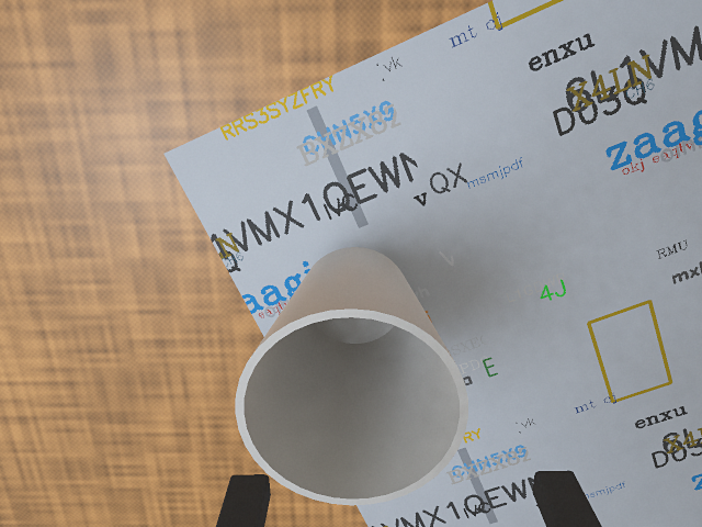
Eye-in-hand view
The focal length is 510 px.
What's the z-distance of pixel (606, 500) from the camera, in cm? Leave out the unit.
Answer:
31.2
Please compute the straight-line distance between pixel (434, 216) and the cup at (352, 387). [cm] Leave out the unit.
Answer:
9.2
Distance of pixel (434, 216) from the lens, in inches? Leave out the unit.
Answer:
10.0
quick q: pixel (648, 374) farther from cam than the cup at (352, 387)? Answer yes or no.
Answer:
yes
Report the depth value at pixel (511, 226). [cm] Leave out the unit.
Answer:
25.4
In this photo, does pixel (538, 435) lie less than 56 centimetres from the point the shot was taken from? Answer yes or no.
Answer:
yes
